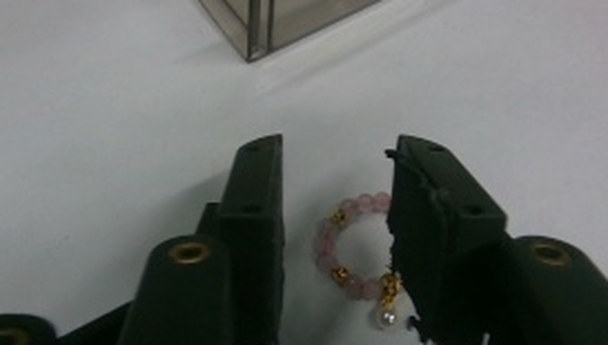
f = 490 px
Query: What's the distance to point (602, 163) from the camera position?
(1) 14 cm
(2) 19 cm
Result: 1
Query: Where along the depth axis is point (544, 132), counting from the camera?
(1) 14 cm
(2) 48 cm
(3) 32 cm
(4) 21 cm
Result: 1
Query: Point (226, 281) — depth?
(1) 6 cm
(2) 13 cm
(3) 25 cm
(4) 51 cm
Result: 1
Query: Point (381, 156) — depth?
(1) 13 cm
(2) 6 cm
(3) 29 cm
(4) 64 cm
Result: 1
